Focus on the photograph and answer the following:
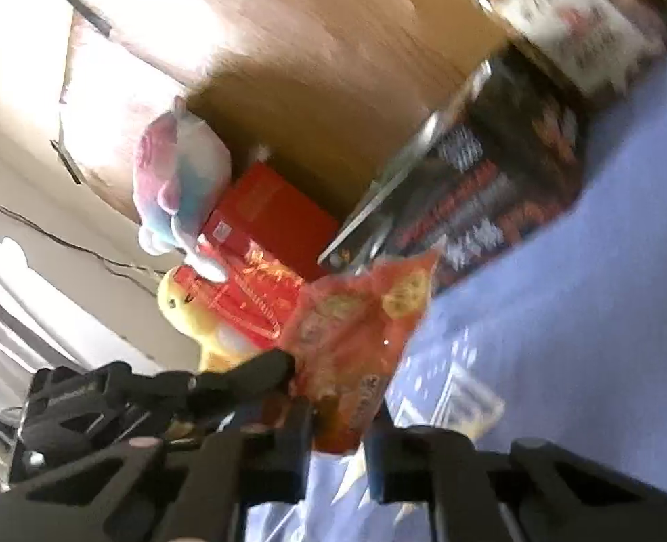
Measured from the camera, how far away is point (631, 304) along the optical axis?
0.167 meters

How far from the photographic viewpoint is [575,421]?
160 mm

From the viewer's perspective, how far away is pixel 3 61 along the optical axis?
0.678 metres

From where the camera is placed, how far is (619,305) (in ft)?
0.573

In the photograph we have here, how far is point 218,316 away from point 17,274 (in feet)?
1.829

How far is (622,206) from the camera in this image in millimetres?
214

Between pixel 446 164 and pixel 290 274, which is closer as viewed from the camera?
pixel 446 164

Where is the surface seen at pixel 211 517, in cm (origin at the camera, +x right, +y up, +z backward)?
(-1.7, -3.4, -6.3)

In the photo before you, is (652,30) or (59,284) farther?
(59,284)

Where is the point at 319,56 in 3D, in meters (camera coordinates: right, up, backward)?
(-0.015, 0.222, -0.490)

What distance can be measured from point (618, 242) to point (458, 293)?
143 millimetres

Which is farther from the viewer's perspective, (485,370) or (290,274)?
(290,274)

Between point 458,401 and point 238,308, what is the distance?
18.18 inches

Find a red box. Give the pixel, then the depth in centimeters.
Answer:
(268, 232), 55.7 centimeters

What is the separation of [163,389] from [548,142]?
9.77 inches

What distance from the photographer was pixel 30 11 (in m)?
0.579

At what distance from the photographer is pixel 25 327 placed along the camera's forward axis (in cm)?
111.7

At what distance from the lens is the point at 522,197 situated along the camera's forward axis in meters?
0.277
